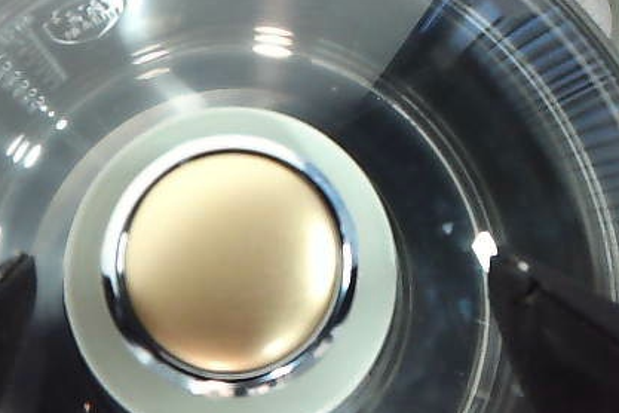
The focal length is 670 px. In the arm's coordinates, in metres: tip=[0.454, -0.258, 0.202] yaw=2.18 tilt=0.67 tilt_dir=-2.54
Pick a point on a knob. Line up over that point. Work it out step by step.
Knob: pixel (230, 260)
Going straight down, the gripper lands at: (263, 272)
Gap right in the picture ~ -0.006 m
Gap up in the picture ~ 0.000 m
Picture right, in the arm's axes = (cos(yaw), sin(yaw)) = (cos(2.18), sin(2.18)) = (-0.572, 0.820)
Picture up, in the arm's axes = (-sin(yaw), cos(yaw)) = (-0.820, -0.572)
Move = gap right * picture right + gap up * picture up = -0.006 * (-0.572, 0.820) + 0.000 * (-0.820, -0.572) = (0.003, -0.005) m
Goal = tip + move = (0.454, -0.258) + (0.003, -0.005) = (0.457, -0.263) m
Length of the move = sqrt(0.003**2 + (-0.005)**2) = 0.006 m
Lined up to begin with (within 0.02 m)? 0.006 < 0.02, so yes
